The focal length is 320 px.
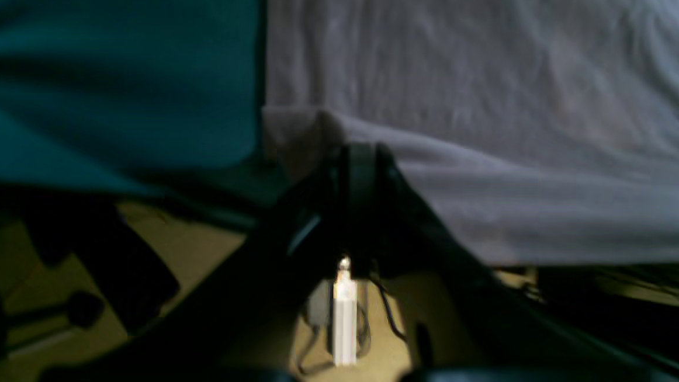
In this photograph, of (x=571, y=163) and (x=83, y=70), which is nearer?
(x=83, y=70)

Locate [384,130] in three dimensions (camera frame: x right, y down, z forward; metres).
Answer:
(0.025, -0.033, 0.172)

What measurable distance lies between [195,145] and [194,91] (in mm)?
27

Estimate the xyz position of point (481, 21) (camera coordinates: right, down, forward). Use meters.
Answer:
(0.083, -0.099, 0.181)

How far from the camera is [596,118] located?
202mm

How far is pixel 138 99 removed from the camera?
0.513ft

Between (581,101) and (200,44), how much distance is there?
0.23 metres

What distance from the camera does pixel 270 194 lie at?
16.6 centimetres

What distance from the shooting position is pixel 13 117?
0.15 m

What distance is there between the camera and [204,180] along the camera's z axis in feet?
0.53

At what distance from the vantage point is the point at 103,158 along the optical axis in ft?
0.50

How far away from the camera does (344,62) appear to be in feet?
0.55

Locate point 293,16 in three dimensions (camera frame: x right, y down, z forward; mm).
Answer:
(-23, -91, 167)

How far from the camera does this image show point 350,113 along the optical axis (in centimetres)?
16.8

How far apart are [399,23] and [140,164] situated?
0.15 meters

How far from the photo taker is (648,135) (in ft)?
0.68

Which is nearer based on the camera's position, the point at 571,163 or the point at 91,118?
the point at 91,118

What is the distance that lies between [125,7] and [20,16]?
0.140 ft

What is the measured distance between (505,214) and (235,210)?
0.497 ft

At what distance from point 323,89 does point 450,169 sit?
0.08 metres
